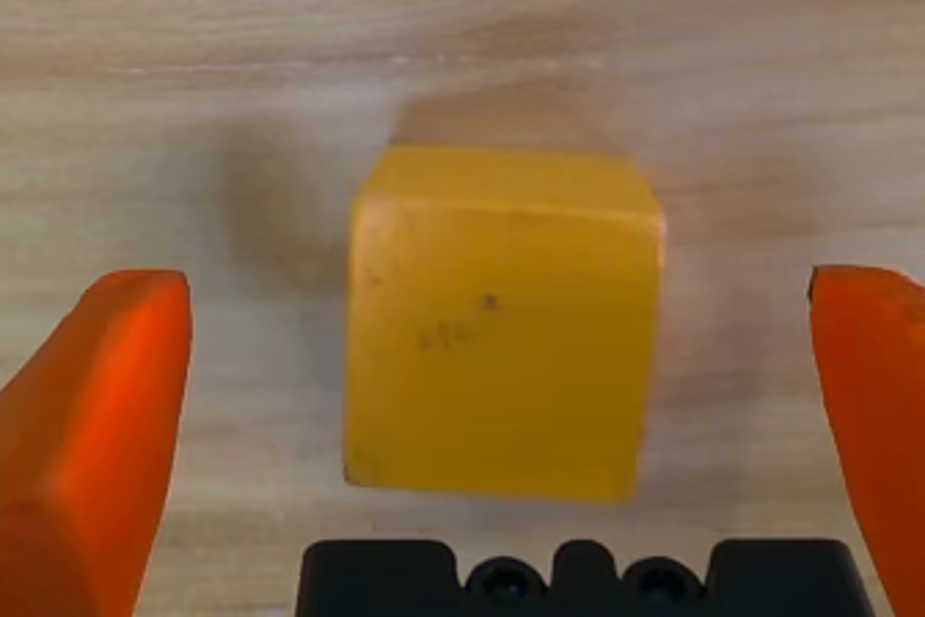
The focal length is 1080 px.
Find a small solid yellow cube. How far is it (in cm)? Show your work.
Position in the image: (502, 320)
Edges: (346, 311), (656, 331)
Apparent size = √((656 − 346)² + (331 − 311)²) = 311 px
Real size ≈ 3.9 cm
Depth = focal length × real size ÷ apparent size = 1080 × 3.9 ÷ 311 = 13.5 cm
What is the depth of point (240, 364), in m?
0.182
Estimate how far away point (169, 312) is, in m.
0.131
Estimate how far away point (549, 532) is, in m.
0.188
